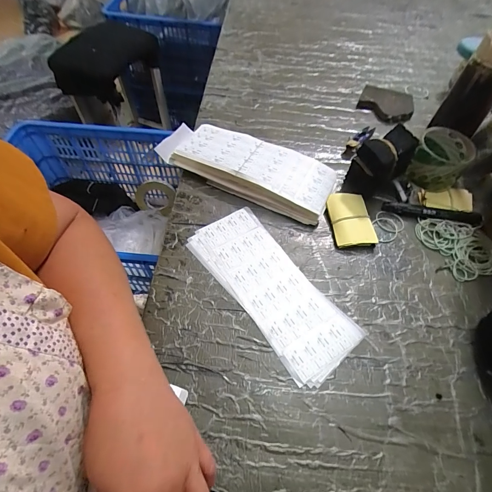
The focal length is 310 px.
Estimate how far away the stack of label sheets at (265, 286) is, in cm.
43.1
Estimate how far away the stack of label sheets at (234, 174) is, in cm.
53.2
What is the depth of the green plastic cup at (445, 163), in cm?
51.5
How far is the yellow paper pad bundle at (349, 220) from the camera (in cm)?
48.9
